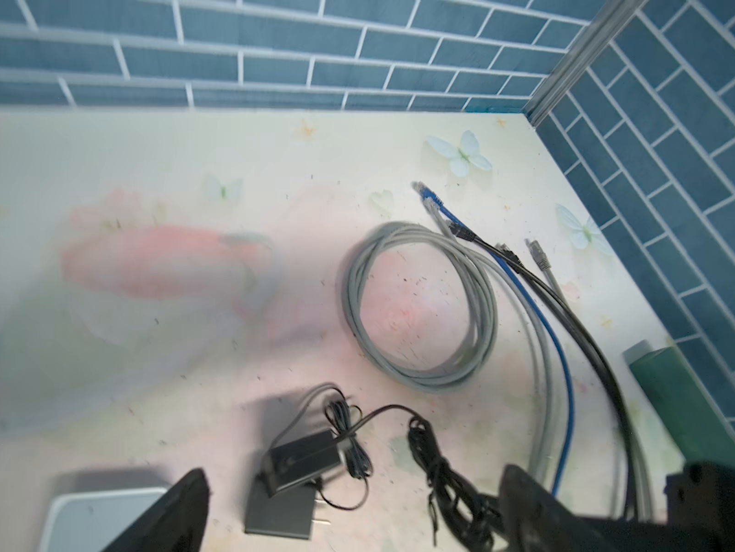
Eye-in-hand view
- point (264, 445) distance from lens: 24.9 centimetres
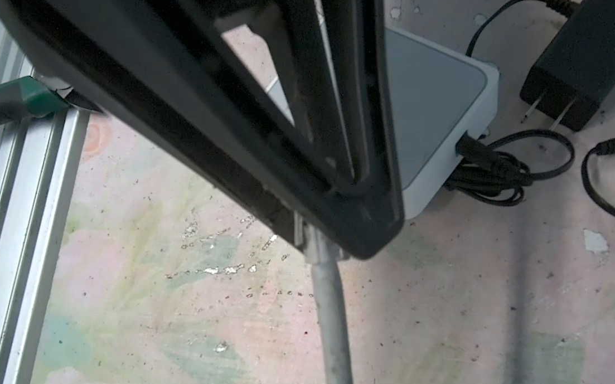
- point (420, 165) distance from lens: 15.9 centimetres
